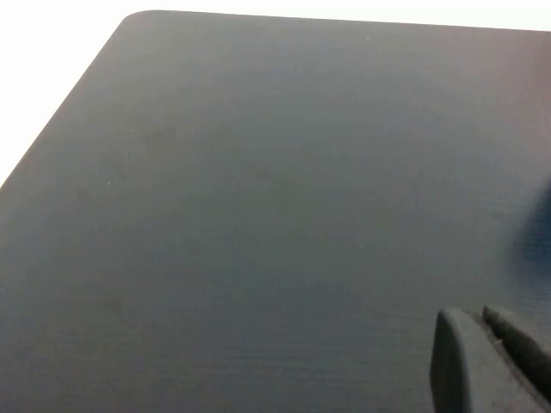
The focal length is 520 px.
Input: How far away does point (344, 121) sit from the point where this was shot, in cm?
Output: 36.6 centimetres
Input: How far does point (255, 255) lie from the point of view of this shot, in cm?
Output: 26.9 centimetres
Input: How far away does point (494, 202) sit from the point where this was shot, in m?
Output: 0.301 metres
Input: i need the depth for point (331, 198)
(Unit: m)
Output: 0.302 metres
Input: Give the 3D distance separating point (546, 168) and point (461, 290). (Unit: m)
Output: 0.128 metres
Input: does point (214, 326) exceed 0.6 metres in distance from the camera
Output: no
